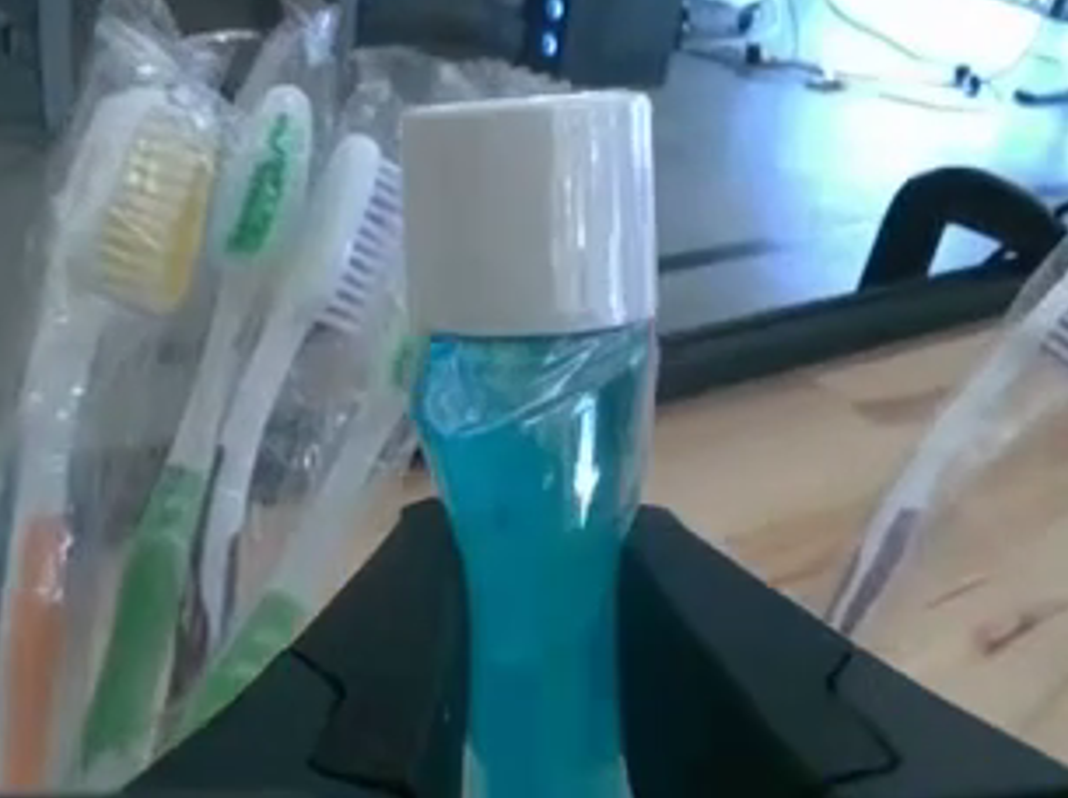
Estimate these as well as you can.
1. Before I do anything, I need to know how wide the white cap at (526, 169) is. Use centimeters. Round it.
About 2cm.
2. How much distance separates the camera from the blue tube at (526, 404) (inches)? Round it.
About 4in.
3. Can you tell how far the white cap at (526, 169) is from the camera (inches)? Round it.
About 3in.
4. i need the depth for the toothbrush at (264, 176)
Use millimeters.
About 174mm.
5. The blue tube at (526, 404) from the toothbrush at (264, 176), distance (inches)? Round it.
About 4in.
